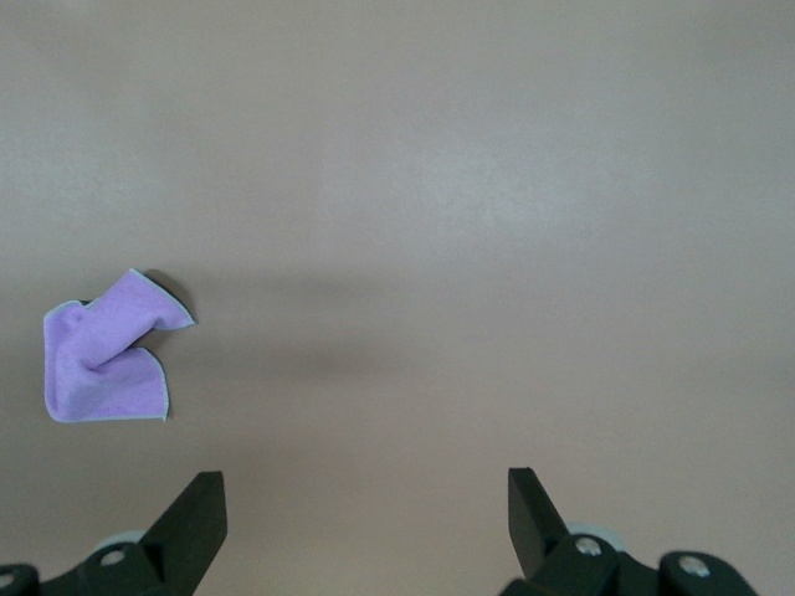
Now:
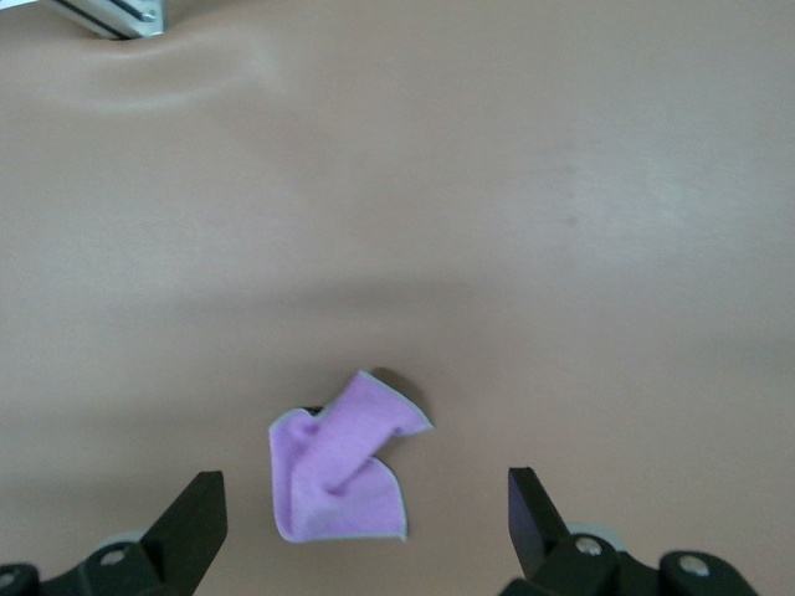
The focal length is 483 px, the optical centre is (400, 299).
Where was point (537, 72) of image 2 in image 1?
[297, 30]
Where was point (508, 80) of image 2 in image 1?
[274, 32]
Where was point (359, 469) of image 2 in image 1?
[122, 353]
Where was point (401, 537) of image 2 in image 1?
[163, 418]
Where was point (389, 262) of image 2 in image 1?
[164, 176]
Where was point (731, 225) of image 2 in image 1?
[434, 176]
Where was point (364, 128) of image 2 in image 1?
[148, 53]
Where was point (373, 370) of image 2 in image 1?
[144, 270]
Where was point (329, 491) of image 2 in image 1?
[89, 367]
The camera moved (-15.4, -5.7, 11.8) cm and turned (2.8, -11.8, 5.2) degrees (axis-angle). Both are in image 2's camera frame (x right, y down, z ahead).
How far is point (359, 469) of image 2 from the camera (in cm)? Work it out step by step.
Same point in image 1: (122, 353)
Lens distortion: small
With the camera's turn undone = (122, 353) rotated by (-2.8, 11.8, -5.2) degrees = (247, 390)
Disparity in x = 247 − 359 = -112 px
Pixels from centre = 247 − 400 = -153 px
Depth = (focal length × move right − pixels from centre × move ahead) / disparity = (483 × (-15.4) − (-153) × 11.8) / (-112) = (-7438.2 − (-1805.4)) / (-112) = -5632.8 / (-112) = 50.3 cm
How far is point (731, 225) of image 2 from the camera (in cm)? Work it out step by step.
Same point in image 1: (434, 176)
Lens distortion: small
With the camera's turn undone = (434, 176) rotated by (-2.8, 11.8, -5.2) degrees = (525, 190)
Disparity in x = 525 − 731 = -206 px
Pixels from centre = 525 − 400 = 125 px
Depth = (focal length × move right − pixels from centre × move ahead) / disparity = (483 × (-15.4) − 125 × 11.8) / (-206) = (-7438.2 − 1475) / (-206) = -8913.2 / (-206) = 43.3 cm
